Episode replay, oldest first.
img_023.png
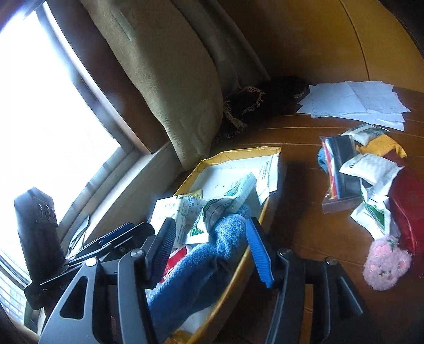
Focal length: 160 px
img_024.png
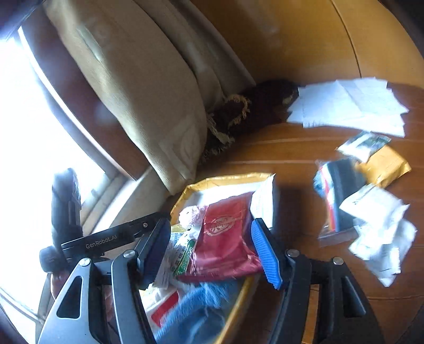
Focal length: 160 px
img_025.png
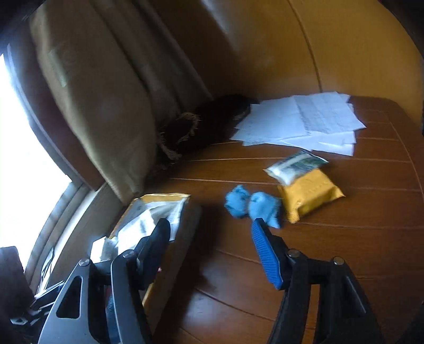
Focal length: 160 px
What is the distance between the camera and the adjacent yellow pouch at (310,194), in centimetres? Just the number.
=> 17.4
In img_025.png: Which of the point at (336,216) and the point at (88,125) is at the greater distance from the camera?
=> point at (88,125)
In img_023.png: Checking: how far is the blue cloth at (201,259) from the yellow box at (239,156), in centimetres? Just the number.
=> 20.0
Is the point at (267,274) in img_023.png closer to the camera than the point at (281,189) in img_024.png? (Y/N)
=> Y.
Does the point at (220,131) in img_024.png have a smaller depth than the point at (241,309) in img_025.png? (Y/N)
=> N.
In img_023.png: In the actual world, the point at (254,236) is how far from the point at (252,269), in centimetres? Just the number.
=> 7.9
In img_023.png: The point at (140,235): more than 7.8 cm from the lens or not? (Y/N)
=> Y.
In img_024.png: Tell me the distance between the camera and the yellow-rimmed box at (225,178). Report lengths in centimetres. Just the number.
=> 26.3
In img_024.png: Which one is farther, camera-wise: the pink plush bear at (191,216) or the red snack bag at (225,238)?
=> pink plush bear
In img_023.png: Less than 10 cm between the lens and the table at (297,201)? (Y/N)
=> N.
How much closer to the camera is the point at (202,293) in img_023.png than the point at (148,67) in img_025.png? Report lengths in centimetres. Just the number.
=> 21.4
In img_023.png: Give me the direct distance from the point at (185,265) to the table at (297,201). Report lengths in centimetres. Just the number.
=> 16.7
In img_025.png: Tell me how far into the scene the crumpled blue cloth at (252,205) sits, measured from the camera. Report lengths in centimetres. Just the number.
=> 21.1
